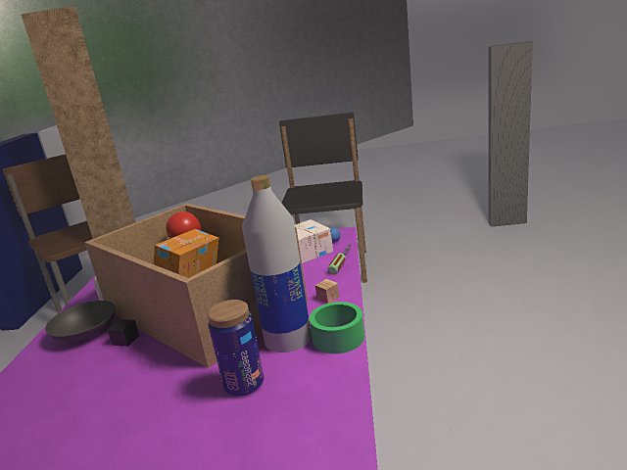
The z-distance from the camera to the jar at pixel [235, 347] is 76.2 cm.
Measured from the camera, the closer of the spot at pixel [416, 281] and the block at pixel [123, 332] is the block at pixel [123, 332].
Of the spot at pixel [88, 293] and the bottle at pixel [275, 270], the one nearer the lens is the bottle at pixel [275, 270].
